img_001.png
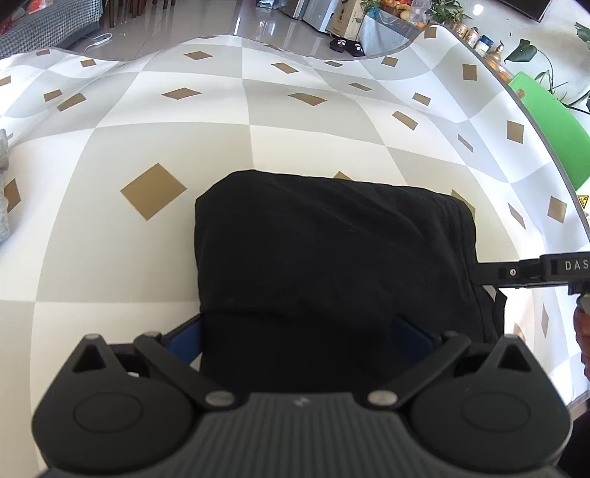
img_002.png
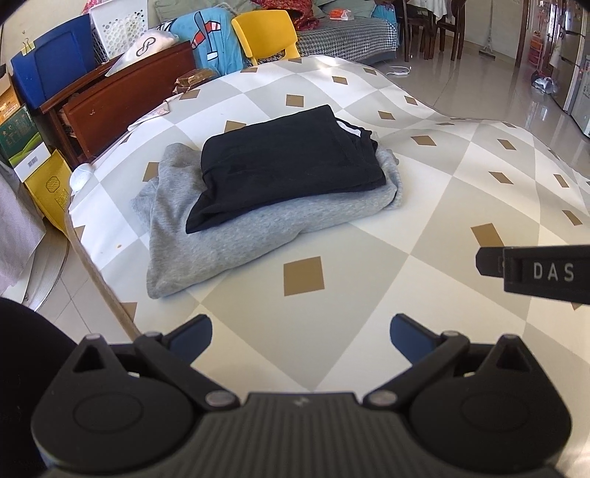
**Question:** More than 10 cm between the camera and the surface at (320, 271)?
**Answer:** yep

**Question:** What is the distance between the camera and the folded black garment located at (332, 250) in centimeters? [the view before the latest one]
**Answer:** 16.7 cm

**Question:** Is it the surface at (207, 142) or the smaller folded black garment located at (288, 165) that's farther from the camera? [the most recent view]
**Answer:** the surface at (207, 142)

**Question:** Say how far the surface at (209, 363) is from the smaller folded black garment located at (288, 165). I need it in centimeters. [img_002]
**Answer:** 25.9 cm

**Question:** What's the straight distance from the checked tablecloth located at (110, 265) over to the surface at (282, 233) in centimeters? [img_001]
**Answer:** 11.9 cm

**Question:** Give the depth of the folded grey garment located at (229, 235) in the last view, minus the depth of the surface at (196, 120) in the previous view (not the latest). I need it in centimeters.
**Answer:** 5.7 cm

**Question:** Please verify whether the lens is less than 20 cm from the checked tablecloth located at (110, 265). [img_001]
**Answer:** yep

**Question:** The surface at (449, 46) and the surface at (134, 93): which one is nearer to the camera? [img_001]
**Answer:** the surface at (134, 93)

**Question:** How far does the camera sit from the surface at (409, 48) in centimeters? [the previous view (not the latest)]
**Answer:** 59.8 cm

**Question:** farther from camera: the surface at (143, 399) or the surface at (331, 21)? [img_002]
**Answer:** the surface at (331, 21)

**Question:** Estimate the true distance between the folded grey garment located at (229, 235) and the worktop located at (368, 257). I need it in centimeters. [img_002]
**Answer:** 16.3 cm

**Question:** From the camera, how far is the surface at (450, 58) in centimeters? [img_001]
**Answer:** 49.8 cm

